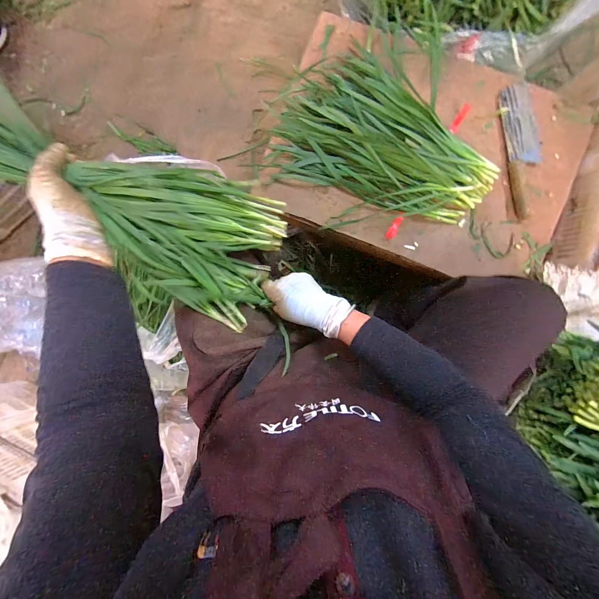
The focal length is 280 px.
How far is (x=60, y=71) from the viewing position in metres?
0.979

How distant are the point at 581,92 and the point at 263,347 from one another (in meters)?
0.926

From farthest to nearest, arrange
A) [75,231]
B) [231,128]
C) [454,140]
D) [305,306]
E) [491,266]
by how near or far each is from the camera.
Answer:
[231,128] → [491,266] → [454,140] → [305,306] → [75,231]

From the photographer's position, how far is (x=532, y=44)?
59.8 centimetres

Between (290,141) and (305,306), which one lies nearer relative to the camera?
(305,306)

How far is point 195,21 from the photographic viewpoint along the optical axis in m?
0.945

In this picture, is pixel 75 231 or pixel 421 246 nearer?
pixel 75 231

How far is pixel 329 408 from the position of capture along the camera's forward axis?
32.6 centimetres

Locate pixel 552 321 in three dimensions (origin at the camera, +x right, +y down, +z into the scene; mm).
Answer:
(406, 35, 451)

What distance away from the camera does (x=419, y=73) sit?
0.574 metres

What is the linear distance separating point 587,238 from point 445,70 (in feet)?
1.433

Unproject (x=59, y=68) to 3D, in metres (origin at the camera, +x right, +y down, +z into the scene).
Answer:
(-0.840, -0.808, 0.981)

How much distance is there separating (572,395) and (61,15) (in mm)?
1756

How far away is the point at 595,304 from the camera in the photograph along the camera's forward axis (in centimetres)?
51.4

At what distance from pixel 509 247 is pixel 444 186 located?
198mm

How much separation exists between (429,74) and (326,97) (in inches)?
8.58

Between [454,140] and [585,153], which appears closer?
[454,140]

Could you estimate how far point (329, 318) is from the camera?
1.347 ft

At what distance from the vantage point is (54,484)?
0.210 metres

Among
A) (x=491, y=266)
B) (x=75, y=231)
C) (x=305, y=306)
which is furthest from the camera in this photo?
(x=491, y=266)

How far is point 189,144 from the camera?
0.944 metres

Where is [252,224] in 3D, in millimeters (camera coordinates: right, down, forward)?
(-74, -120, 446)

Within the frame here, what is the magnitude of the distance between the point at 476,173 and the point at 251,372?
52.5cm
